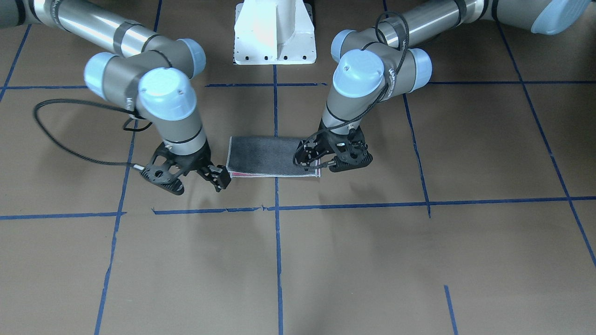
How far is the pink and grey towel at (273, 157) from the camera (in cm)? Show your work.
Opposite edges: (273, 137), (273, 177)
Actual size ≈ 11.4 cm
Apparent size = 177 - 137 = 40 px
Focal length ≈ 320 px
Distance = focal length × actual size / apparent size = 320 × 11.4 / 40 = 91.2 cm
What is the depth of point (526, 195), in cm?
88.0
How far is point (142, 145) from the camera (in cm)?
88.4
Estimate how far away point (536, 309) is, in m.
0.76
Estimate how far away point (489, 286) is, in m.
0.78
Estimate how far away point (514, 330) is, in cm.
73.9
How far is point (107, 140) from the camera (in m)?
0.89
